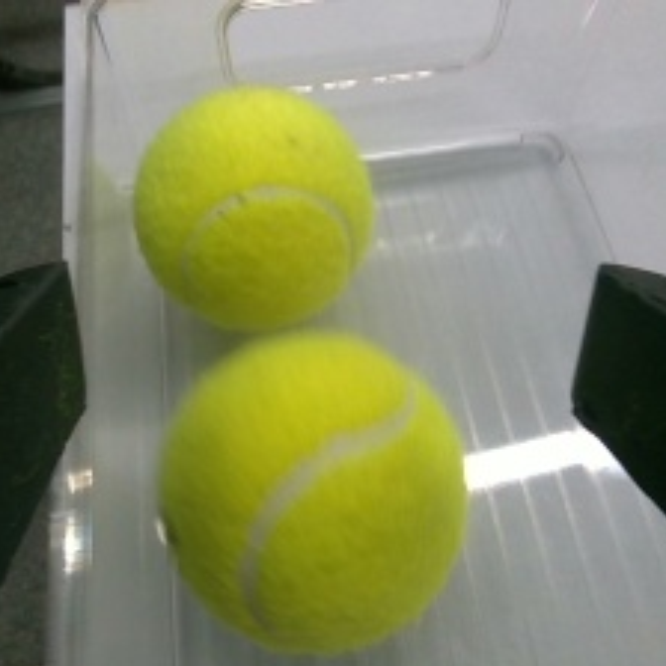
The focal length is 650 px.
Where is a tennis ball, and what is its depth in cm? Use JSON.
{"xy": [313, 495], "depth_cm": 12.3}
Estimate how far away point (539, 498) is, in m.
0.18
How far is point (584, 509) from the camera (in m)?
0.18
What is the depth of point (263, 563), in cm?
12.5
